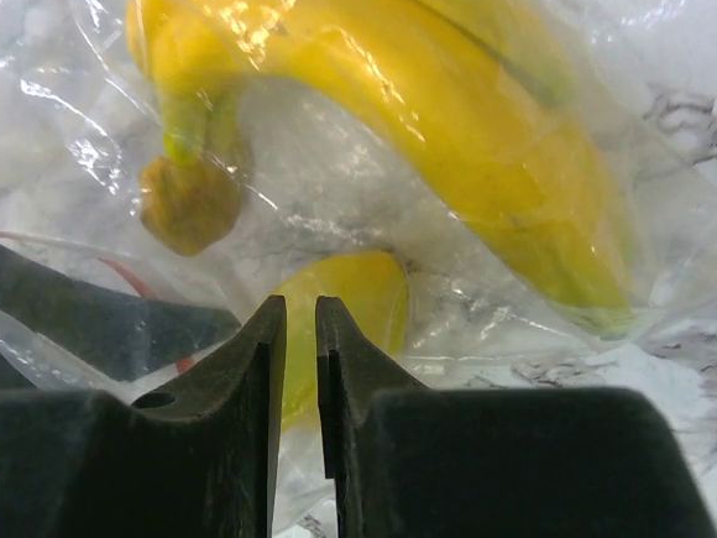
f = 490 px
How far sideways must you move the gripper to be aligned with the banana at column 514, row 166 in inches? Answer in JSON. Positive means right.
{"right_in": 2.0}

